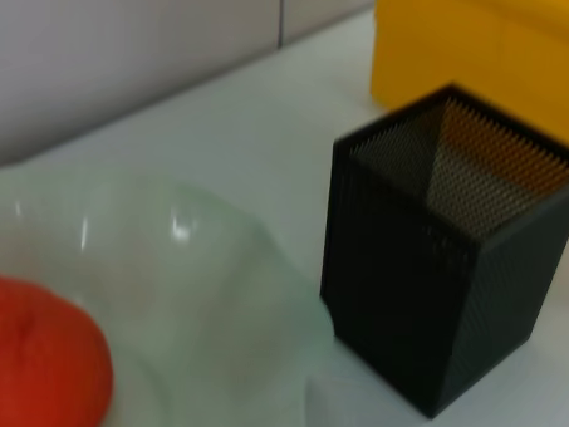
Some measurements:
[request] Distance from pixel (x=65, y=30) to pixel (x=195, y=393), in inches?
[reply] roughly 9.0 in
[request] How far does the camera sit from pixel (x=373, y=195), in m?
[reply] roughly 0.290 m
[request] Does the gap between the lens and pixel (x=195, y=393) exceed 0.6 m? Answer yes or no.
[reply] no
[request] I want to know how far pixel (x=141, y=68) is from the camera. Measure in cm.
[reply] roughly 49.2 cm
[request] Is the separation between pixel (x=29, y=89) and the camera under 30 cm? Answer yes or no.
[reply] no
